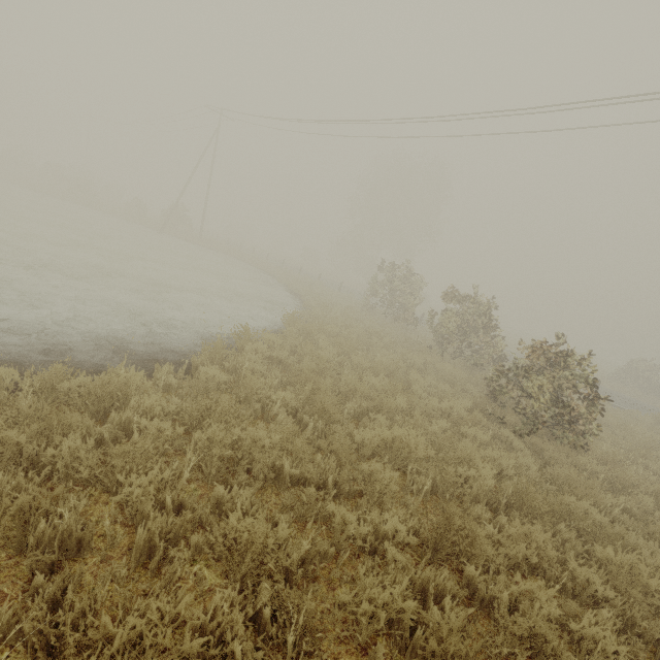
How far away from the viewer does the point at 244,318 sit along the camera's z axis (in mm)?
11883

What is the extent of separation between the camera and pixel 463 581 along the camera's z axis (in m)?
3.50

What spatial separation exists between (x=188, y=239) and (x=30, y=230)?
17970 mm

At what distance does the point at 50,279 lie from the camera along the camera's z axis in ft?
31.1

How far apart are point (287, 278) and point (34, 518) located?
22.4 metres

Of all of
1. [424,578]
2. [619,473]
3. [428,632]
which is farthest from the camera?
[619,473]

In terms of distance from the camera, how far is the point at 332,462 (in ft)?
14.1

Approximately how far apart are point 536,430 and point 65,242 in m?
19.3

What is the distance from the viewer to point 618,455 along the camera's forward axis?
7.73m

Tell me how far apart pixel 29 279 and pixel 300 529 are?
10.1m

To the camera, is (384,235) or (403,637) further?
(384,235)

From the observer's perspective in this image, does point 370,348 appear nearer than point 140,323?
No

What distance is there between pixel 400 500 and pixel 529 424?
4923 mm

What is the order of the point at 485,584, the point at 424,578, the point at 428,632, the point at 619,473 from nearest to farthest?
the point at 428,632, the point at 424,578, the point at 485,584, the point at 619,473

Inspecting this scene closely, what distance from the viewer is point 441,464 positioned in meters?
5.54

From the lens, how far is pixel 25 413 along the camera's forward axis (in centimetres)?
334

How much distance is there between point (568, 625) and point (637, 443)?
961cm

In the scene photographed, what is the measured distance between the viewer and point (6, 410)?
11.0ft

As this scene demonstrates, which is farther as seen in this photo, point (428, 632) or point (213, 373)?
point (213, 373)

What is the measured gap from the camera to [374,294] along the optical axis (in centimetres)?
1919

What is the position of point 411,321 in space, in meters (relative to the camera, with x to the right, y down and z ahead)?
(4.52, -0.48, 18.19)

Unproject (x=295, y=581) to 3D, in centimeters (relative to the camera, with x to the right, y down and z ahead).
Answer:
(-31, 222, 292)
